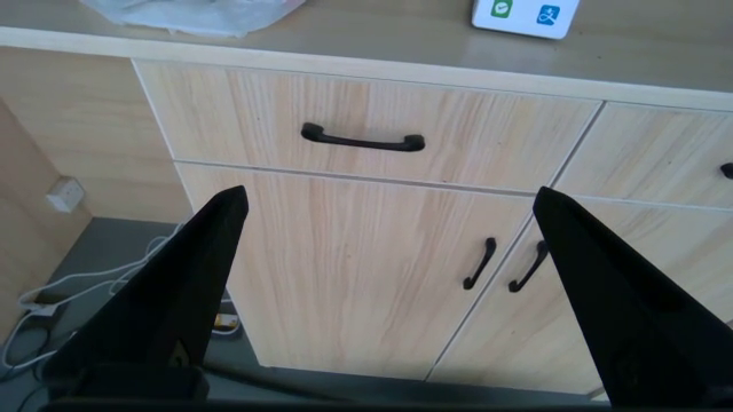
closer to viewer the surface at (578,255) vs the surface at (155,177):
The surface at (578,255).
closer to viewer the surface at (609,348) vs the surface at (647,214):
The surface at (609,348).
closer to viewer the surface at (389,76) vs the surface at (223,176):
The surface at (389,76).
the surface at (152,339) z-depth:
7.4 cm.
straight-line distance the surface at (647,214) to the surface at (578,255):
42.5 cm.
